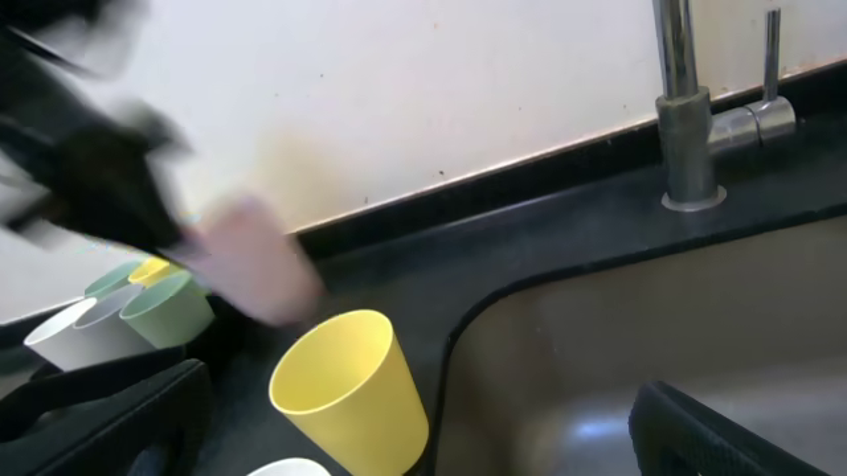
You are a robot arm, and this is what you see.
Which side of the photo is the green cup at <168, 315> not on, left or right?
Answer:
right
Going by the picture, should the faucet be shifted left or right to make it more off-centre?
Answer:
right
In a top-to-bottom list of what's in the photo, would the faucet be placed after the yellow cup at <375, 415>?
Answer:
no
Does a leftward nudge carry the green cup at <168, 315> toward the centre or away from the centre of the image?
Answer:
away from the centre
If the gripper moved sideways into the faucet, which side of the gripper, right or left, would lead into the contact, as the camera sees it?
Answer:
right
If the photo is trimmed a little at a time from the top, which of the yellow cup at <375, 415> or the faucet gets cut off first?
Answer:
the faucet
